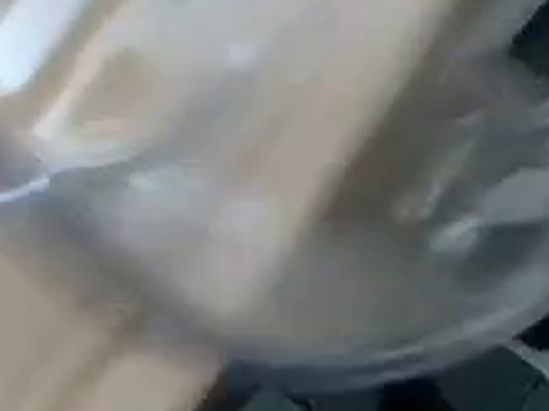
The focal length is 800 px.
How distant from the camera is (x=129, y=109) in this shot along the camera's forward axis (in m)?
0.165

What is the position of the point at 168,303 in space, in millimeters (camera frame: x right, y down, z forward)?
(-22, 21, 170)

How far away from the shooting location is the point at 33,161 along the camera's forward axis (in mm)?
158

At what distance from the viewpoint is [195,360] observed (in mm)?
173

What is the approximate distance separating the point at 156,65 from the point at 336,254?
0.186ft

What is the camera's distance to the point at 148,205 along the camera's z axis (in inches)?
6.61

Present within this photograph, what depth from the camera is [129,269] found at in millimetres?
167

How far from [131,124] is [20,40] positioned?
0.088ft

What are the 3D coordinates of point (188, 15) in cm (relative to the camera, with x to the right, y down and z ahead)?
(-1.8, -4.0, 17.0)

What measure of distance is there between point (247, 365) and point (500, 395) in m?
0.112

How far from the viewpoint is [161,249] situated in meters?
0.169

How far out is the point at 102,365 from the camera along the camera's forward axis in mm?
165

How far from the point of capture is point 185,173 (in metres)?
0.171

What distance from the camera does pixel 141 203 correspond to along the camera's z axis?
0.549ft

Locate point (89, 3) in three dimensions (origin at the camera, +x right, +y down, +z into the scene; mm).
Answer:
(-37, -41, 161)

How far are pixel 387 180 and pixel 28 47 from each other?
0.266ft

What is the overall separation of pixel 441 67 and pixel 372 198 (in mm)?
36

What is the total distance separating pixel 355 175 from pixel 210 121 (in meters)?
0.036
